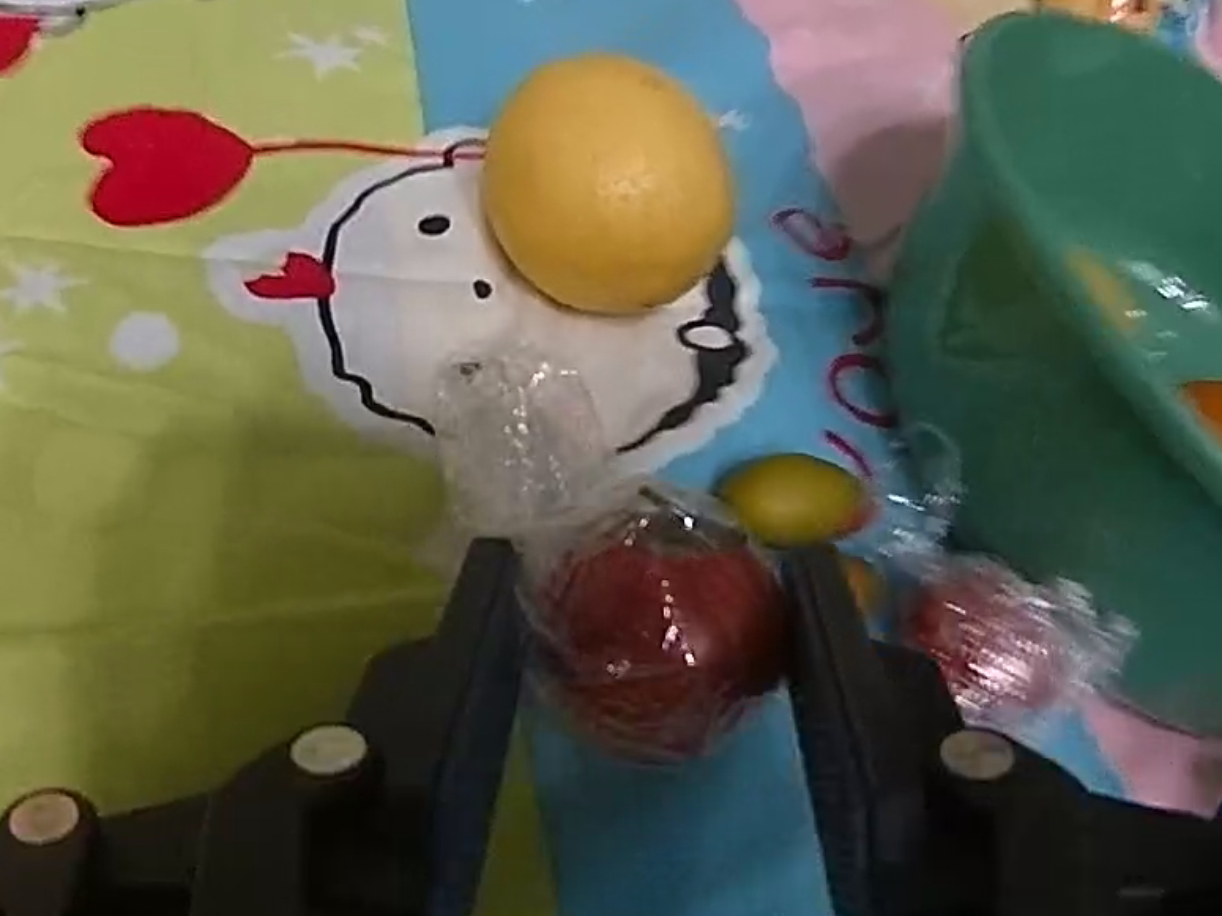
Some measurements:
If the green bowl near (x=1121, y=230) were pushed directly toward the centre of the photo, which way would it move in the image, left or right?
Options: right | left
left

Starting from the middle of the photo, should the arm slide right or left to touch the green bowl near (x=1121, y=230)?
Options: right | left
right

